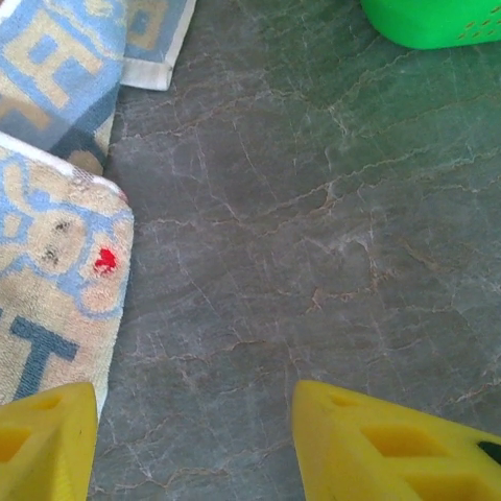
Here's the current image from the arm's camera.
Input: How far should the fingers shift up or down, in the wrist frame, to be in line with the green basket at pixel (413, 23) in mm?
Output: 84 mm up
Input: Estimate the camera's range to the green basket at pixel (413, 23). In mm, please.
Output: 194 mm
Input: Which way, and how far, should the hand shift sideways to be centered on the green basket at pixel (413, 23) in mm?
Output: 106 mm to the right
